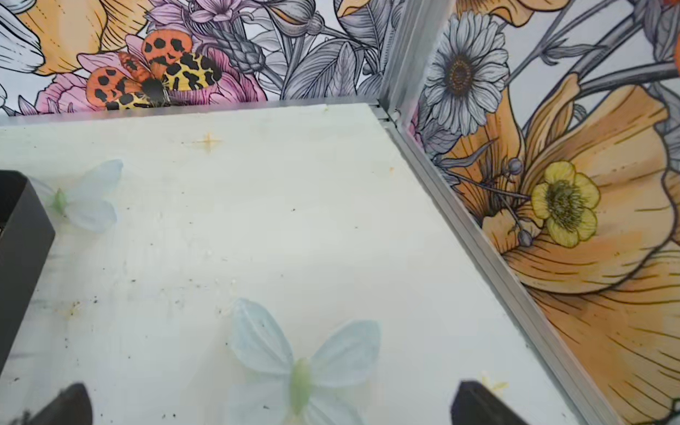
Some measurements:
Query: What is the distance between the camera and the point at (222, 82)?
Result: 42.2 centimeters.
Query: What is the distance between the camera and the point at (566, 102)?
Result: 32.8 centimeters.
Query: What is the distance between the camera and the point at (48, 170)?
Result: 29.1 centimeters.
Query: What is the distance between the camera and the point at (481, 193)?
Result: 42.3 centimeters.
